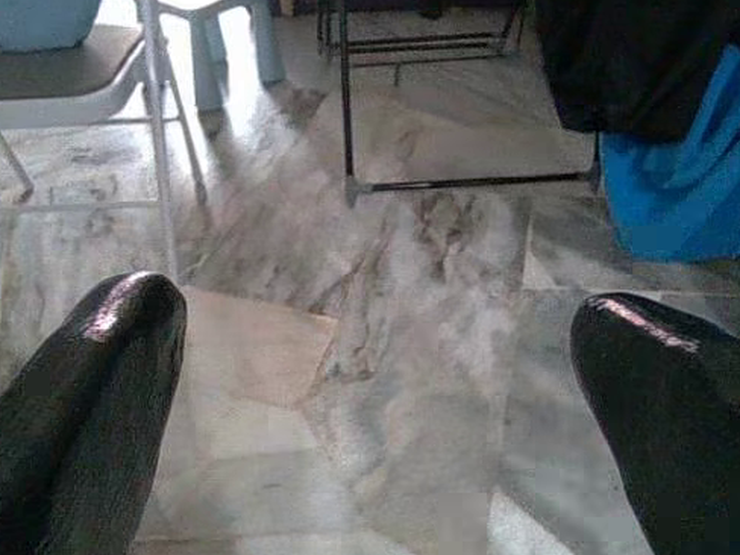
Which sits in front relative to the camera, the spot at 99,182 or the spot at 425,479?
the spot at 425,479
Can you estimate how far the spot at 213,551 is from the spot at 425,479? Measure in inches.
11.7 inches
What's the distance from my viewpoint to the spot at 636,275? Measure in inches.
46.0 inches
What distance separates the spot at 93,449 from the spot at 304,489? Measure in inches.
32.7 inches
